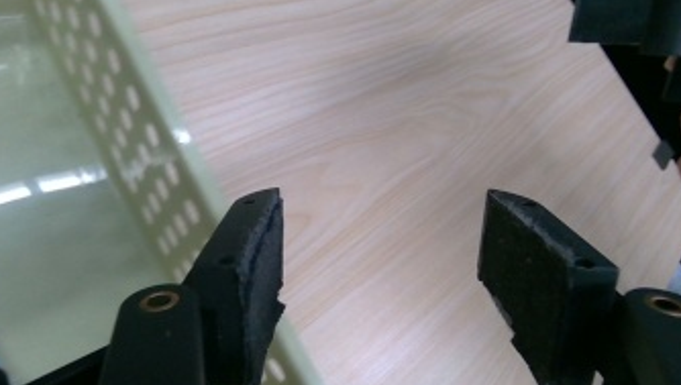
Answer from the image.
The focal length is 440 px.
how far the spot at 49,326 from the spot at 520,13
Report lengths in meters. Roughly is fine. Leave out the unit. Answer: 0.47
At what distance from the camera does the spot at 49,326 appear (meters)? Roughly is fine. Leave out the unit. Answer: 0.18
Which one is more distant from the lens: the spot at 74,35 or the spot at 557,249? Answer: spot at 74,35
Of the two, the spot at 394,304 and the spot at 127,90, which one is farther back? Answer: spot at 394,304
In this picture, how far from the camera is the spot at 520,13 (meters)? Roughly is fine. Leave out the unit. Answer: 0.45
